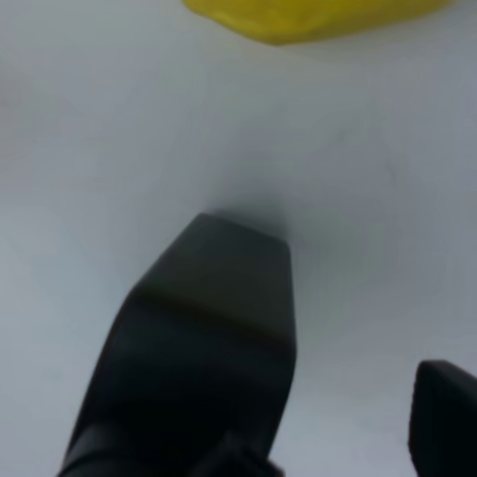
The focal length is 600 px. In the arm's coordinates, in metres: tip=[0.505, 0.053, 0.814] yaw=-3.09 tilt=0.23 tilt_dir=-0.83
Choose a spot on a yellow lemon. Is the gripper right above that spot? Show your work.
Yellow lemon: pixel (308, 15)
Going straight down, the gripper lands at: (181, 397)
Offset right in the picture: about 0.025 m
Offset up in the picture: about 0.077 m
Picture right, in the arm's axes = (cos(yaw), sin(yaw)) = (cos(-3.09), sin(-3.09)) = (-0.999, -0.052)
Picture up, in the arm's axes = (-sin(yaw), cos(yaw)) = (0.052, -0.999)
Move = offset right * picture right + offset up * picture up = 0.025 * (-0.999, -0.052) + 0.077 * (0.052, -0.999) = (-0.021, -0.078) m
Target = tip + move = (0.505, 0.053) + (-0.021, -0.078) = (0.484, -0.025) m
Length of the move = sqrt((-0.021)^2 + (-0.078)^2) = 0.081 m
Lined up (within 0.02 m)? 0.081 >= 0.02, so no
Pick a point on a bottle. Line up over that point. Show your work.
Bottle: pixel (199, 338)
Going straight down, the gripper lands at: (181, 397)
Offset right in the picture: about 0.004 m
Offset up in the picture: about 0.015 m
Picture right, in the arm's axes = (cos(yaw), sin(yaw)) = (cos(-3.09), sin(-3.09)) = (-0.999, -0.052)
Picture up, in the arm's axes = (-sin(yaw), cos(yaw)) = (0.052, -0.999)
Move = offset right * picture right + offset up * picture up = 0.004 * (-0.999, -0.052) + 0.015 * (0.052, -0.999) = (-0.003, -0.015) m
Target = tip + move = (0.505, 0.053) + (-0.003, -0.015) = (0.502, 0.038) m
Length of the move = sqrt((-0.003)^2 + (-0.015)^2) = 0.015 m
Lined up already (within 0.02 m)? 0.015 < 0.02, so yes
